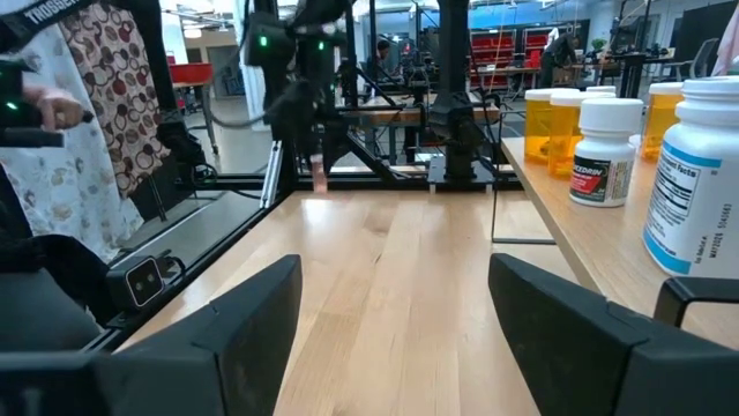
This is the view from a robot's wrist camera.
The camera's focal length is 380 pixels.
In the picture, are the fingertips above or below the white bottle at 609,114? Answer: below
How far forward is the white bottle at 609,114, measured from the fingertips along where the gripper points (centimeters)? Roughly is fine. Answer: 14 centimeters
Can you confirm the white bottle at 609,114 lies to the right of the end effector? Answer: yes
